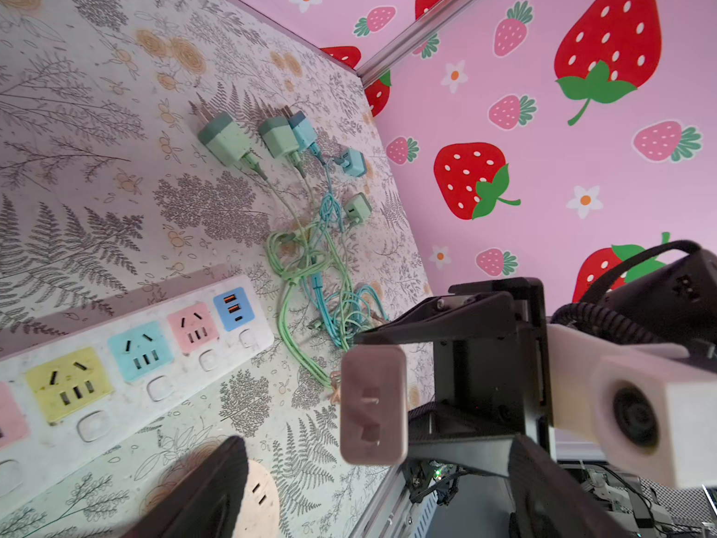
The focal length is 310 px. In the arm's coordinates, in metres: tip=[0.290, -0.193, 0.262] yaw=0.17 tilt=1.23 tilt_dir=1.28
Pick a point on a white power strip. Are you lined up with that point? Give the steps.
White power strip: at (43, 407)
Spot straight below the gripper: (105, 467)
Error right in the picture ≈ -0.051 m
Error up in the picture ≈ 0.029 m
Picture right, in the arm's axes = (cos(yaw), sin(yaw)) = (cos(0.17), sin(0.17)) = (0.986, 0.169)
Picture up, in the arm's axes = (-sin(yaw), cos(yaw)) = (-0.169, 0.986)
Move = error right × picture right + error up × picture up = -0.051 × (0.986, 0.169) + 0.029 × (-0.169, 0.986) = (-0.055, 0.020) m
New position = tip + move = (0.290, -0.193) + (-0.055, 0.020) = (0.235, -0.173) m
Length of the move = √((-0.055)² + 0.020²) = 0.059 m
Lined up (within 0.02 m)? 0.059 ≥ 0.02, so no
